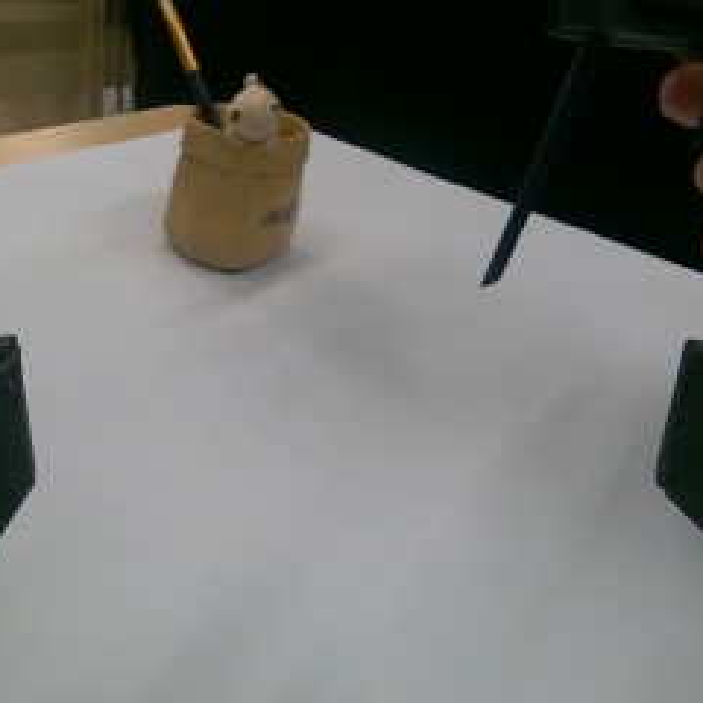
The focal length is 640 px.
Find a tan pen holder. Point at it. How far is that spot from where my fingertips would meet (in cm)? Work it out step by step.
Where the fingertips would meet: pixel (334, 362), depth ~ 11.2 cm
Tan pen holder: pixel (232, 203), depth ~ 35.0 cm
Forward = object depth - fingertip depth = 35.0 - 11.2 = 23.8 cm
Right of the fingertips ~ -3.5 cm
Down from the fingertips ~ -8.3 cm
Total distance = sqrt(forward**2 + right**2 + down**2) = sqrt(23.8**2 + (-3.5)**2 + (-8.3)**2) = 25.4 cm
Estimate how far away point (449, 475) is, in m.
0.265
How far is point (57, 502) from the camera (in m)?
0.222
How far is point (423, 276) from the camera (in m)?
0.410
